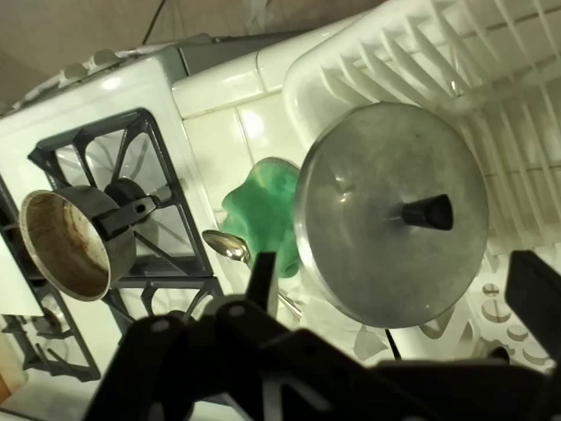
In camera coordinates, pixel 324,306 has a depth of four hundred ninety millimetres.
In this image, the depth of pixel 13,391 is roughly one thousand one hundred forty-seven millimetres.
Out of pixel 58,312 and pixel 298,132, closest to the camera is pixel 298,132.
